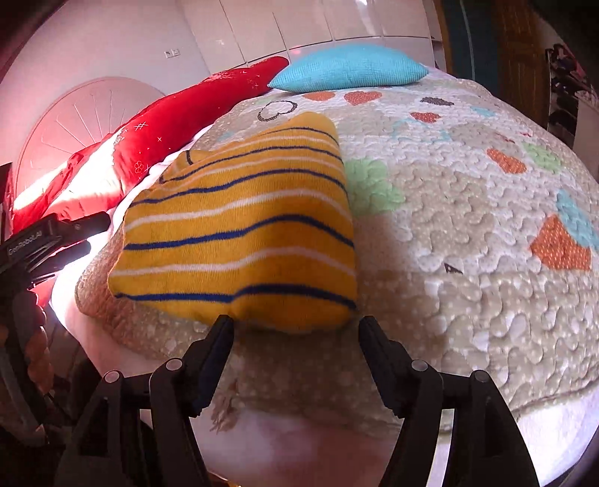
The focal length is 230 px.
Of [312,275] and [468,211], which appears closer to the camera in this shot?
[312,275]

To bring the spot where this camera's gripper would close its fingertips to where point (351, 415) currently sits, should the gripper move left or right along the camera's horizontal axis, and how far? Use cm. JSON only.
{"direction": "right", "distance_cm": 2.8}

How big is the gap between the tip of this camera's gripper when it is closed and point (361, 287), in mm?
45

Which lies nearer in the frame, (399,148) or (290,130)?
(290,130)

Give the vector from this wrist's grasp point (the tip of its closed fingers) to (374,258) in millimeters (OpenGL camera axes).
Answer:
(52, 37, -21)

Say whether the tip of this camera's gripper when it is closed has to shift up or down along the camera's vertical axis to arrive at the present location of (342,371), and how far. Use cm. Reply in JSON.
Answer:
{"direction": "down", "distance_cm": 2.4}

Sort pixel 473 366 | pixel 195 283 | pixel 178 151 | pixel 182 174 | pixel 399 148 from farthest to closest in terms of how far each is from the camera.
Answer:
pixel 178 151 → pixel 399 148 → pixel 182 174 → pixel 195 283 → pixel 473 366

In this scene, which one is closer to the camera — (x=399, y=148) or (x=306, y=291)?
(x=306, y=291)

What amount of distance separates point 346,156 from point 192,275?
0.21 m

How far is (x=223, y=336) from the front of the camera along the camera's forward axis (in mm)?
96

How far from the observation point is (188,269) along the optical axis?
14.0cm

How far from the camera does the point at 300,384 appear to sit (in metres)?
0.11

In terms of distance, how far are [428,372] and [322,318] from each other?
0.184ft

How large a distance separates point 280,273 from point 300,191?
0.181ft

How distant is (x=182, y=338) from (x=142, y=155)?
56.6 cm

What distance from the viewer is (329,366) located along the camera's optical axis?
11.6 cm

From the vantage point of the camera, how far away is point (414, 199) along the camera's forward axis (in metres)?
0.17

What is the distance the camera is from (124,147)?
427 mm

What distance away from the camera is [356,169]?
223mm

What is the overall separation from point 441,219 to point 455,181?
65 mm

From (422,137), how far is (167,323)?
0.36 meters

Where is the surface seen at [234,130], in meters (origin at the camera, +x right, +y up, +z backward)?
(-0.147, 0.305, -0.476)

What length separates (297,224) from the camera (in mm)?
125

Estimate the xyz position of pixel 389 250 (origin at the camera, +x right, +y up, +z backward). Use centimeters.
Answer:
(6.5, 0.6, -15.1)

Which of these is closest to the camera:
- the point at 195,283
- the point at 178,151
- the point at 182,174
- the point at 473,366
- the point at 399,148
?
the point at 473,366

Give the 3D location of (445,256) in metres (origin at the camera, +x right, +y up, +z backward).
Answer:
(0.103, 0.001, -0.134)

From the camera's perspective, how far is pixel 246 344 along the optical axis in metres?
0.14
